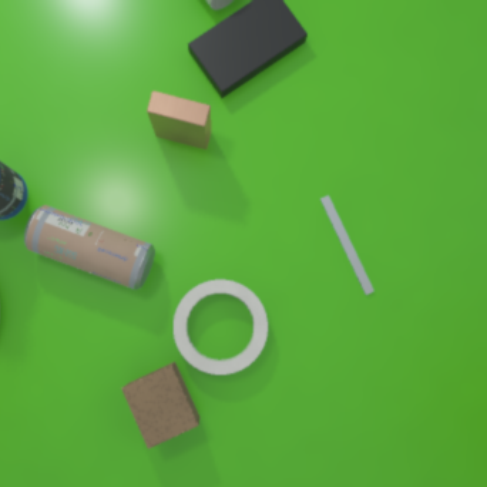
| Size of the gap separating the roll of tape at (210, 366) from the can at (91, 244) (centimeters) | 5 |
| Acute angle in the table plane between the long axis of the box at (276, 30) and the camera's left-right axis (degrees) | 35 |
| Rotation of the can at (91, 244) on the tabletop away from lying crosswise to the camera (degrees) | 20 |
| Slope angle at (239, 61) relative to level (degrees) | 0 |
